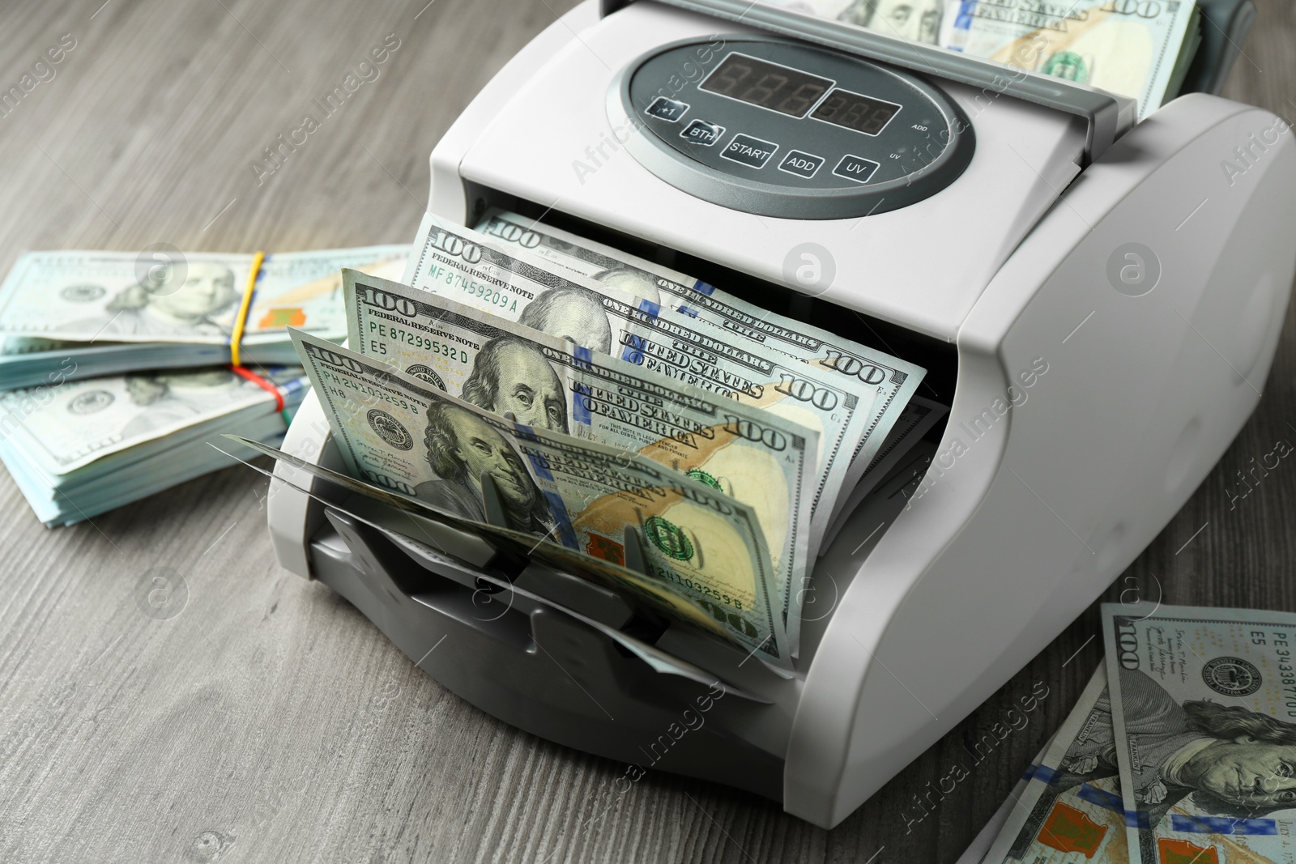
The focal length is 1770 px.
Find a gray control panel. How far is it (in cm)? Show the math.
Location: (790, 129)
Edge pixels: (609, 100), (969, 155)
Size in pixels = sqrt((969 - 609)**2 + (155 - 100)**2) = 364 px
True size ~ 10.9 cm
Distance from the camera = focal length * true size / size in pixels = 1770 * 10.9 / 364 = 53.0 cm
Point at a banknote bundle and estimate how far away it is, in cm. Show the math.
Location: (609, 419)
Edge pixels: (293, 330), (874, 481)
Size in pixels = sqrt((874 - 293)**2 + (481 - 330)**2) = 600 px
True size ~ 16.7 cm
Distance from the camera = focal length * true size / size in pixels = 1770 * 16.7 / 600 = 49.3 cm
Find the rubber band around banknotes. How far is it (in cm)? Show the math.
Location: (244, 310)
Edge pixels: (235, 365), (258, 252)
Size in pixels = sqrt((258 - 235)**2 + (365 - 252)**2) = 115 px
True size ~ 4.3 cm
Distance from the camera = focal length * true size / size in pixels = 1770 * 4.3 / 115 = 66.2 cm
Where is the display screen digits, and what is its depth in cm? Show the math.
Location: (766, 84)
Edge pixels: (708, 75), (822, 95)
Size in pixels = sqrt((822 - 708)**2 + (95 - 75)**2) = 116 px
True size ~ 3.6 cm
Distance from the camera = focal length * true size / size in pixels = 1770 * 3.6 / 116 = 54.9 cm
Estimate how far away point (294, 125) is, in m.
0.813
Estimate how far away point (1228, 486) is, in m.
0.621
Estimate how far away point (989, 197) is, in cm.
49.5
